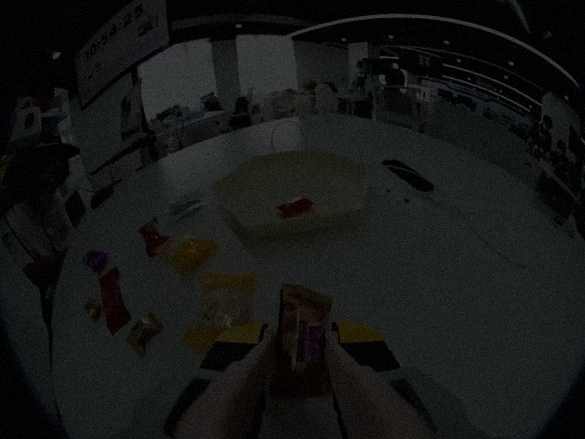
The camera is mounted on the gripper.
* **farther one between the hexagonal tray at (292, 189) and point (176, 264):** the hexagonal tray at (292, 189)
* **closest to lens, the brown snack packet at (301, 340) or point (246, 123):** the brown snack packet at (301, 340)
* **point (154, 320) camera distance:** 13.3 cm
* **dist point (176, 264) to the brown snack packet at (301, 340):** 14.2 cm
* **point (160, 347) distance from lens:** 11.5 cm
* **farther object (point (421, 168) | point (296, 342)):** point (421, 168)
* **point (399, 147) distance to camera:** 45.7 cm
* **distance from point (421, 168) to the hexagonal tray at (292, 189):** 28.2 cm
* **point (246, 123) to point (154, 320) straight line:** 237.6 cm
